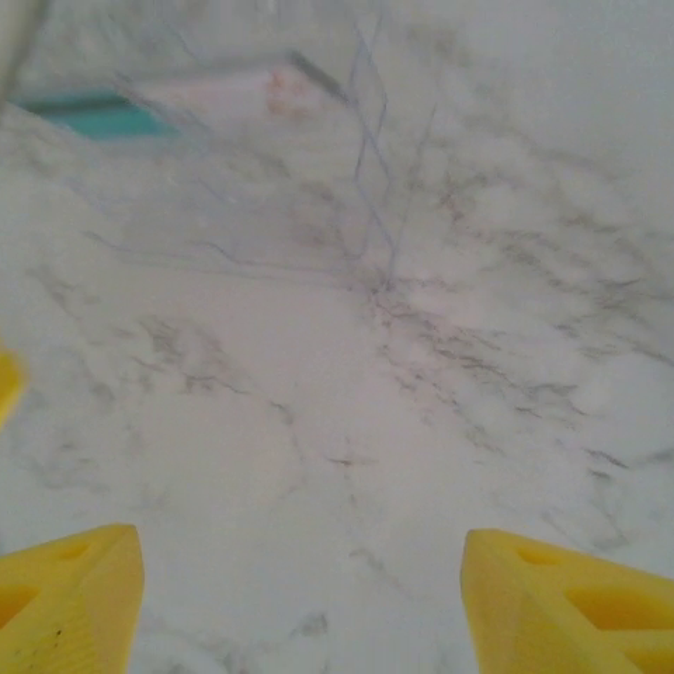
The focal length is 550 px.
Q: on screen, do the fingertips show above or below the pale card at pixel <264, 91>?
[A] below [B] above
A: [A]
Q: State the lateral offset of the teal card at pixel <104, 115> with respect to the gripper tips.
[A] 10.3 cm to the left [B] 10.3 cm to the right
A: [A]
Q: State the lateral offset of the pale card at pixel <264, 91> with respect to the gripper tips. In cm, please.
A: 1.6 cm to the left
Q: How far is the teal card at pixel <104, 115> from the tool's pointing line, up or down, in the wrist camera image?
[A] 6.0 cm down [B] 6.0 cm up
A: [B]
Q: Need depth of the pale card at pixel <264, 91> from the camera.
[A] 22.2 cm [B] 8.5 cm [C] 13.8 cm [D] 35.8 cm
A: [A]
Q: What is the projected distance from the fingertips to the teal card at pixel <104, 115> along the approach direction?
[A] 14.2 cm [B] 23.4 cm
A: [B]
